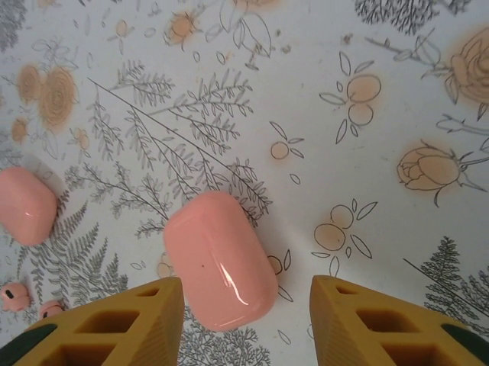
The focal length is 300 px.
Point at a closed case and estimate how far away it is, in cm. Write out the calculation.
Pixel: (219, 259)
Edges: (191, 201), (247, 323)
Apparent size = sqrt((247 - 191)**2 + (323 - 201)**2) = 134 px
True size ~ 5.8 cm
Distance from the camera = focal length * true size / apparent size = 300 * 5.8 / 134 = 13.0 cm
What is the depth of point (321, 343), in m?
0.087
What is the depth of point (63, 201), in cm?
21.4
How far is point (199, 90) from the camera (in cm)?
15.7
